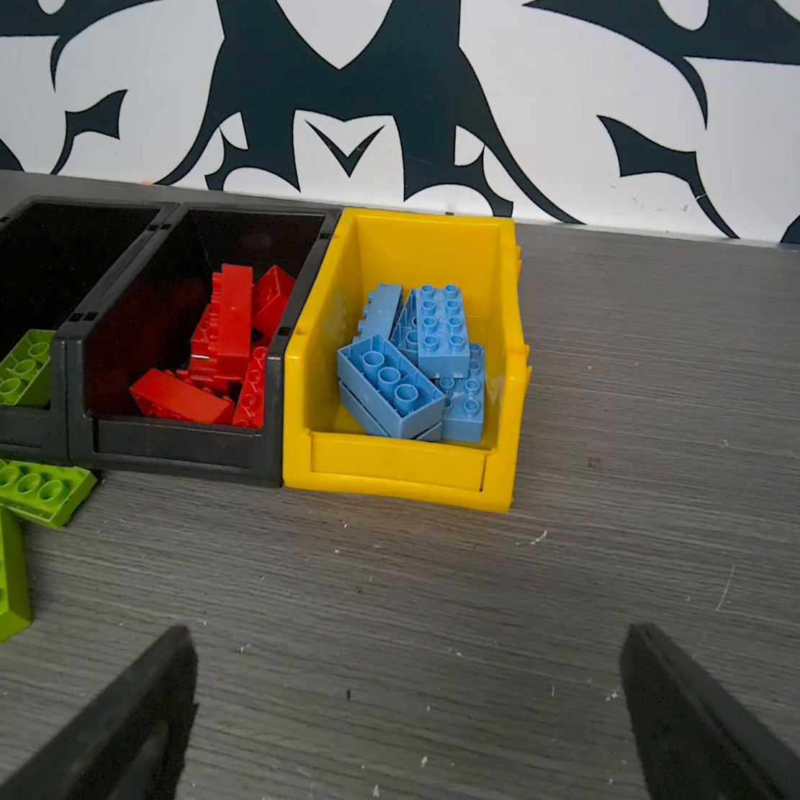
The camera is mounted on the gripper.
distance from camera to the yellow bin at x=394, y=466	9.8in
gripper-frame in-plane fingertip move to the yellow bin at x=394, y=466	0.3in left and 2.6in down
